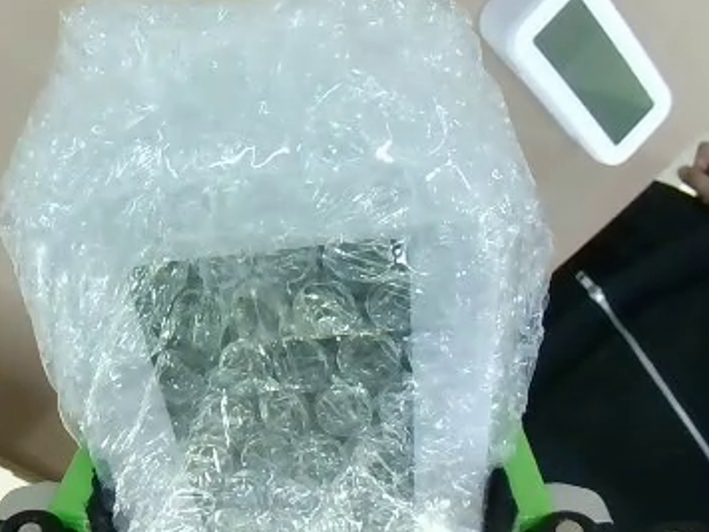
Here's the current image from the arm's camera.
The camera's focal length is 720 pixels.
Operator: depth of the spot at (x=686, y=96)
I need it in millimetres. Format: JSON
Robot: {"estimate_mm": 511}
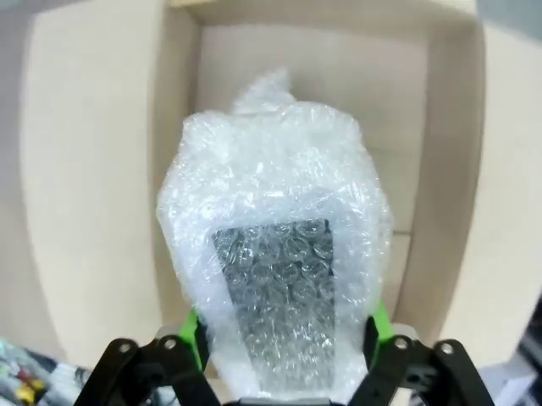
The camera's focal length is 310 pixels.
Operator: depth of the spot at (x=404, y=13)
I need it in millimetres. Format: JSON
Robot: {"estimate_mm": 205}
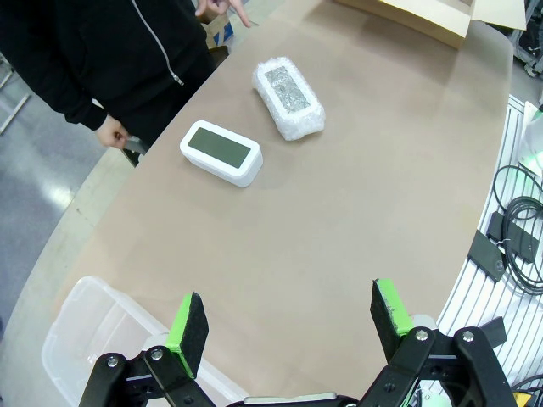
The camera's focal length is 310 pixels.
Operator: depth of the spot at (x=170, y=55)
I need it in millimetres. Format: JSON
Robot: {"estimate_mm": 599}
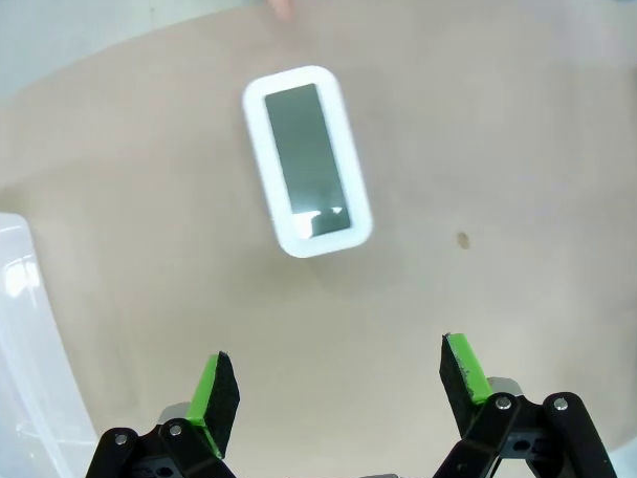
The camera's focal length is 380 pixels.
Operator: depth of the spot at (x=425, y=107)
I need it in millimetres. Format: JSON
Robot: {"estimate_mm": 305}
